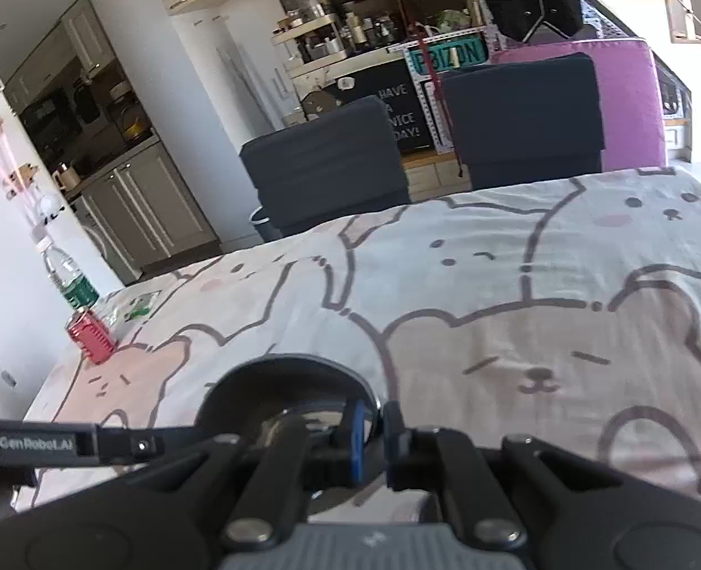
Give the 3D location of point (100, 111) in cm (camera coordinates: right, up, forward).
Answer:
(-193.6, 136.5, 260.1)

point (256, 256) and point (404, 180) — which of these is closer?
point (256, 256)

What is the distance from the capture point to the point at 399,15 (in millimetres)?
1820

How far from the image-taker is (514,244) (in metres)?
0.48

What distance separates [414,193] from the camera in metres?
2.18

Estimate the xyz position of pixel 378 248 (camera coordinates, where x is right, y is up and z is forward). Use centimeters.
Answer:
(3.9, 5.2, 58.3)

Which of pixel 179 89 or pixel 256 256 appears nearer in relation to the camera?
pixel 256 256

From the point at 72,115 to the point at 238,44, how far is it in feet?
5.39

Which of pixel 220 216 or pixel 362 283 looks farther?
pixel 220 216

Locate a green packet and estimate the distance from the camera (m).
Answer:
(141, 305), 0.750 m

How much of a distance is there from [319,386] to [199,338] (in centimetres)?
45.1

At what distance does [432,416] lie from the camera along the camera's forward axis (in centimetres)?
34.4

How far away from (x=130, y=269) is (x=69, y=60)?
5.469ft

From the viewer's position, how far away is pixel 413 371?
0.39 m

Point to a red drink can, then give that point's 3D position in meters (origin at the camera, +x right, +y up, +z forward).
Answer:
(91, 336), at (-0.456, -0.081, 0.624)

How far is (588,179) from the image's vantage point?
1.728 feet

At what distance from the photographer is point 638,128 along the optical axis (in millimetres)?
1447

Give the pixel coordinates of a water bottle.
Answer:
[65, 276]

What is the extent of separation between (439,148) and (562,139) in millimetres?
1208

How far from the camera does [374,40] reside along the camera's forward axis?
71.70 inches
